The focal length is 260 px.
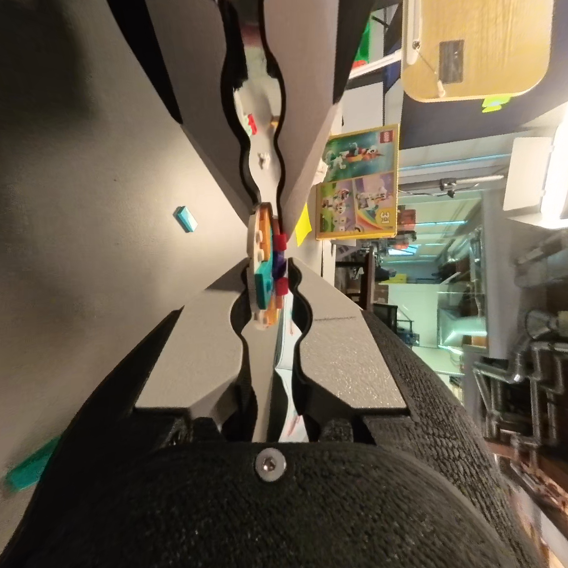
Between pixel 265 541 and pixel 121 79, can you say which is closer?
pixel 265 541

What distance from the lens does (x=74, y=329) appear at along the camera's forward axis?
10.8 centimetres

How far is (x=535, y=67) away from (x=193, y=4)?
0.657 m

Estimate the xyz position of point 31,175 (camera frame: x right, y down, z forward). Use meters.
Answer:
(-0.095, -0.041, 0.093)

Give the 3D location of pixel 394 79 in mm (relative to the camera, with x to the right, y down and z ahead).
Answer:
(613, -1157, 1505)

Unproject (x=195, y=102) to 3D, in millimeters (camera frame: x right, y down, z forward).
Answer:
(-35, -71, 101)

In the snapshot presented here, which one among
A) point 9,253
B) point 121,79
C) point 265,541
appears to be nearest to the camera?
point 265,541

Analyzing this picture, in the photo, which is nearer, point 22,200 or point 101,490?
point 101,490

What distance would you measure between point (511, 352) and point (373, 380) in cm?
547.7

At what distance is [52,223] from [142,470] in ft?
0.336

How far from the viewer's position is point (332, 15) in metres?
0.087

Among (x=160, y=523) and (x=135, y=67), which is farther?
(x=135, y=67)

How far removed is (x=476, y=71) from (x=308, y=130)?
1.905 feet

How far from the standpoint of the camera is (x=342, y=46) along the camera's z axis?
92 mm

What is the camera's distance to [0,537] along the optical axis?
3.42 inches

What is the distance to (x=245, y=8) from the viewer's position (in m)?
0.108

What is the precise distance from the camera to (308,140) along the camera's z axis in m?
0.107

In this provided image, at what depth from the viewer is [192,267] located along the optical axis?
17.9cm

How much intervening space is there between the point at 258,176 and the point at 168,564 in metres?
0.282

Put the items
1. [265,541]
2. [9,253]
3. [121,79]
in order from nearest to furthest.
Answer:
[265,541] < [9,253] < [121,79]

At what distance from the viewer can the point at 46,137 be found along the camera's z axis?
0.318ft

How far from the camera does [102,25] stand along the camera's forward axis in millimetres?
116

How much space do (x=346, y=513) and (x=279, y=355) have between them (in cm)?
29.1
